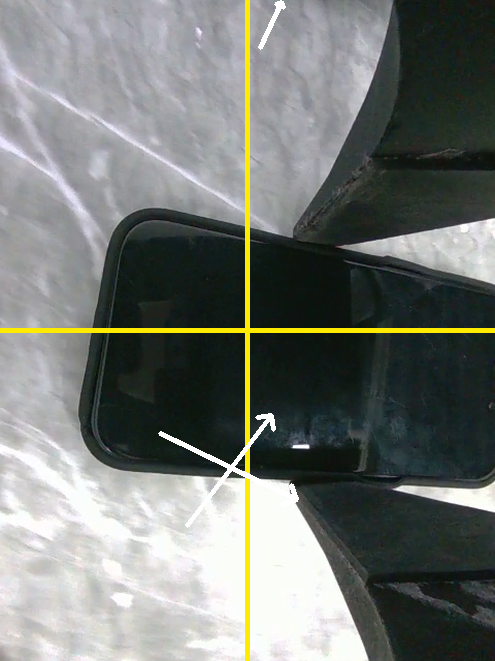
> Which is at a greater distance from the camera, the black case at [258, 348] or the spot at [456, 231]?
the spot at [456, 231]
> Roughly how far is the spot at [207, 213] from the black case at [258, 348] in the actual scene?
46 mm
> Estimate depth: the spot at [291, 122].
154 mm
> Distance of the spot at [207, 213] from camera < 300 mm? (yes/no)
yes
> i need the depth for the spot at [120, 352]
127 mm
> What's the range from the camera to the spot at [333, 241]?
137 mm
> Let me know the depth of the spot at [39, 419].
128 mm
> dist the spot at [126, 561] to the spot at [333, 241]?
117 mm
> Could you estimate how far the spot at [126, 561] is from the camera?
135 mm
